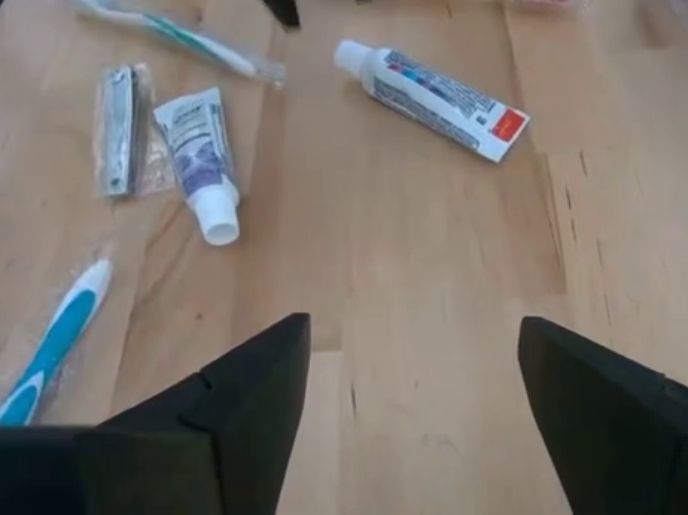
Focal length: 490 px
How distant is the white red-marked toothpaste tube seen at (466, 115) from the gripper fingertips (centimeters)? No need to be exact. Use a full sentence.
Distance from the claw tips to the white red-marked toothpaste tube seen at (466, 115) is estimated at 15 cm.
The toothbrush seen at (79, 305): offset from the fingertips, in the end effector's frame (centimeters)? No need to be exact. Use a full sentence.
You'd move 14 cm to the left, 4 cm down and 9 cm forward.
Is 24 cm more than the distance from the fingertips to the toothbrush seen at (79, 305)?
Yes.
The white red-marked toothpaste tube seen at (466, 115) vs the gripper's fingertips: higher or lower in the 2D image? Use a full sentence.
In the 2D image, the white red-marked toothpaste tube seen at (466, 115) appears higher than the gripper's fingertips.
